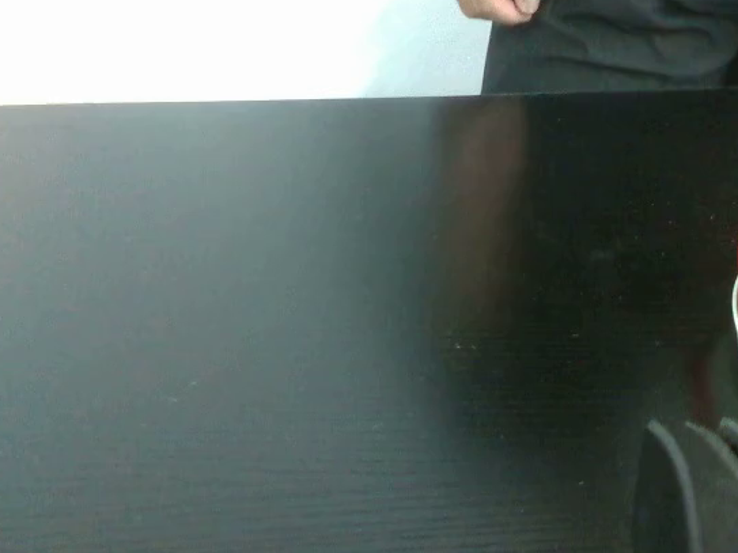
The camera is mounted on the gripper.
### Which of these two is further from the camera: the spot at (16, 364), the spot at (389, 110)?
The spot at (389, 110).

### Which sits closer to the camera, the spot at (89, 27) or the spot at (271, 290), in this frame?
The spot at (271, 290).

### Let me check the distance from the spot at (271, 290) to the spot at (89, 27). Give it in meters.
~0.459 m.

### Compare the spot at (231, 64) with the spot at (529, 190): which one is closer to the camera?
The spot at (529, 190).

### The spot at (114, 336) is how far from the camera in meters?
~0.395 m.

